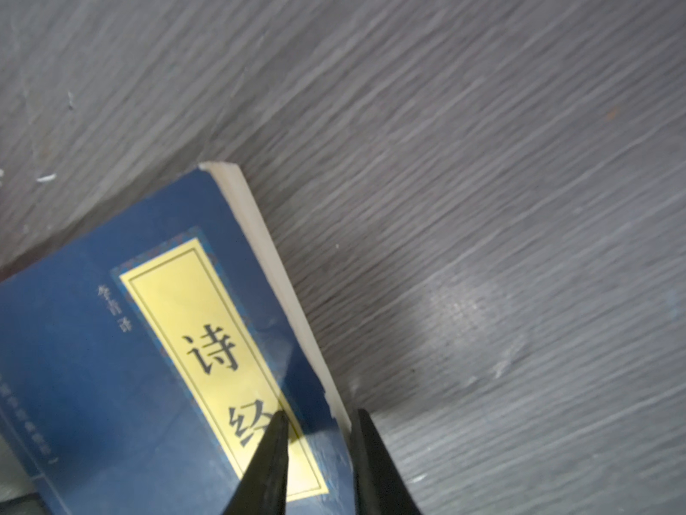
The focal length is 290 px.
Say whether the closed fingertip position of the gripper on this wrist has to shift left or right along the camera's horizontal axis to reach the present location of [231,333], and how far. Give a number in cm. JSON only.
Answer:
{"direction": "left", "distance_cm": 2.6}

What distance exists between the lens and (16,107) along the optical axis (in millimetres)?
84

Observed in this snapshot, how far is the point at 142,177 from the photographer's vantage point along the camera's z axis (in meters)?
0.087

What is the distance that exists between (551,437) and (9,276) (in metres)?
0.195

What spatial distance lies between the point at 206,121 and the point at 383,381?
94mm

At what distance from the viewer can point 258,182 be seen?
85mm

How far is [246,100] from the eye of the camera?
81mm

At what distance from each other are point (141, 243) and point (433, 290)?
3.38 inches

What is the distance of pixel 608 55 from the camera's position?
0.245 ft

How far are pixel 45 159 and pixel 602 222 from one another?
0.168m

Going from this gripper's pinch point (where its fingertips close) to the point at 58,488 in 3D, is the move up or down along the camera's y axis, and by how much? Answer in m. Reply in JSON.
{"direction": "down", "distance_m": 0.035}

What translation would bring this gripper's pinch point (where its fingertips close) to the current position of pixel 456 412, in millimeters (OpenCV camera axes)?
(45, -3, 4)

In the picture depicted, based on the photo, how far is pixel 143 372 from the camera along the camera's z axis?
3.57 inches

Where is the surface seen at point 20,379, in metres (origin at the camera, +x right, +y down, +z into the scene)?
(-0.116, 0.041, 0.095)

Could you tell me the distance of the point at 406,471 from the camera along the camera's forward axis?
0.339 ft

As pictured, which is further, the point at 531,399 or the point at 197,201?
the point at 531,399

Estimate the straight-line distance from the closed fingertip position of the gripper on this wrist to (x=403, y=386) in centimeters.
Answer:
3.0

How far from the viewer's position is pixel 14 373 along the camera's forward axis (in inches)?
3.73

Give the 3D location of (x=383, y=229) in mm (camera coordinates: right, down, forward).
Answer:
(12, -8, 86)

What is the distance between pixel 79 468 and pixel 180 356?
0.072 metres

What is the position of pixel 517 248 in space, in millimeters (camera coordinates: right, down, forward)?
(49, -2, 86)

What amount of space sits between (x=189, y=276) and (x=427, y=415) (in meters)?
0.086

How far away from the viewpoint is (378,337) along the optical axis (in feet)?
0.306
